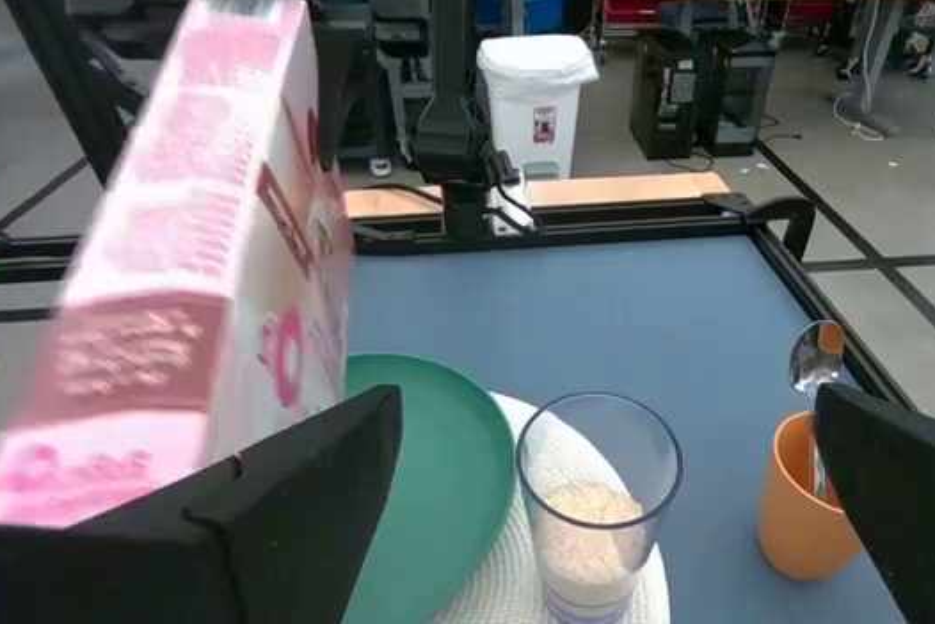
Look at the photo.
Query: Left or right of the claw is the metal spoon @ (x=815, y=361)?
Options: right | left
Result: right
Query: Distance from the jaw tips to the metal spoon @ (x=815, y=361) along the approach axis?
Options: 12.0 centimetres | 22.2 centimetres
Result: 22.2 centimetres
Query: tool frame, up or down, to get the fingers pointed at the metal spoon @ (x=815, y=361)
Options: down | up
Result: down
